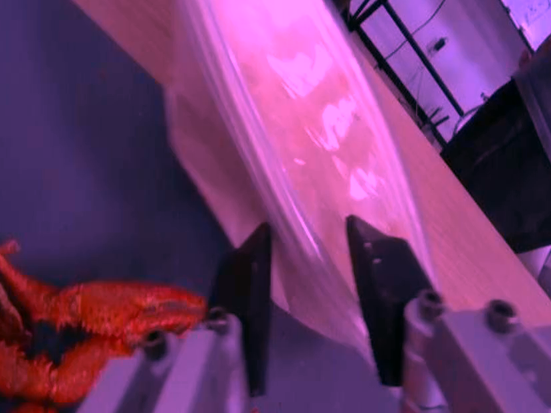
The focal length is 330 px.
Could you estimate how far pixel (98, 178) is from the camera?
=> 6.5 in
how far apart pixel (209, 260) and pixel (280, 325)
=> 2.2 in
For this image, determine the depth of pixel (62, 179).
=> 6.1 in
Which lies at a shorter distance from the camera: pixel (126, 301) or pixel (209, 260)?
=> pixel (126, 301)
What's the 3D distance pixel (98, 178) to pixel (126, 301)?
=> 2.3 in
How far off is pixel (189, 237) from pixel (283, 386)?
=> 3.4 in
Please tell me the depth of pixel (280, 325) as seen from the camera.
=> 8.1 in
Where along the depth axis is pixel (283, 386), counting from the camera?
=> 7.5 in
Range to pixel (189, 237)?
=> 7.3 in
